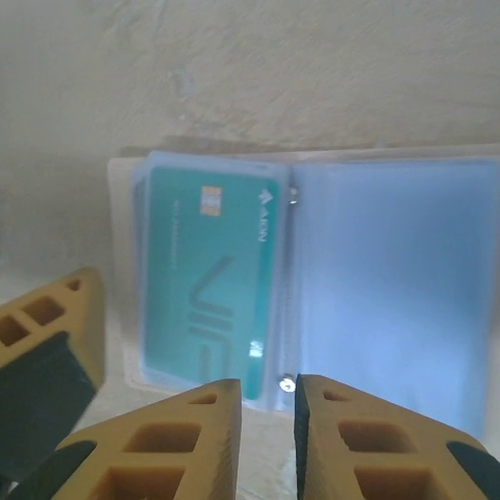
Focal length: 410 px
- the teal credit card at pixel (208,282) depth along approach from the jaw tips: 68 mm
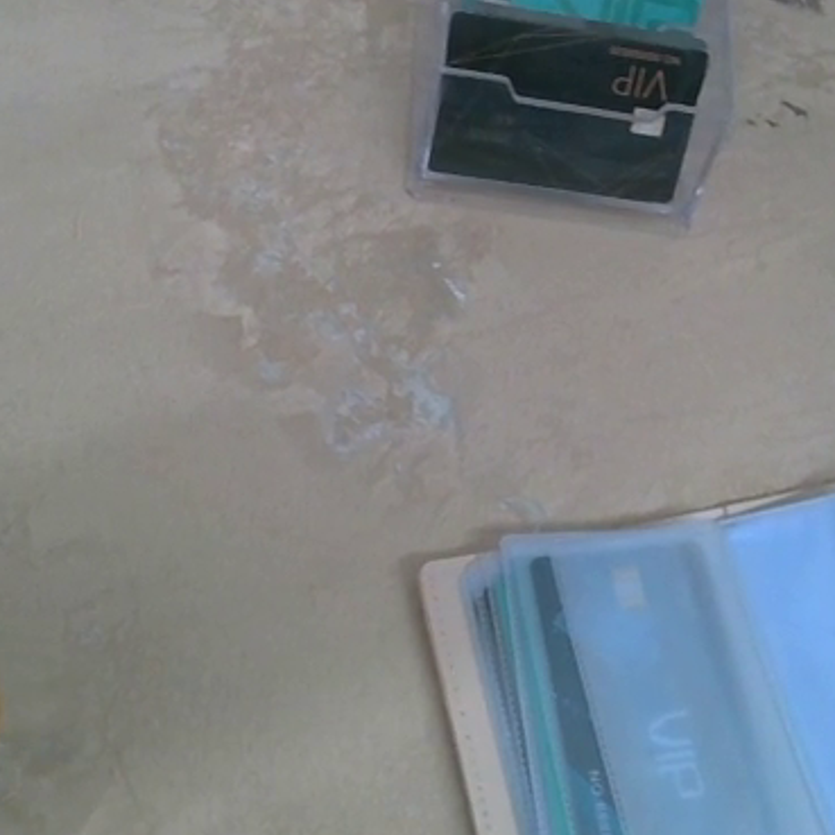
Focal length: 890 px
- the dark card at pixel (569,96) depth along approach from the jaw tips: 236 mm
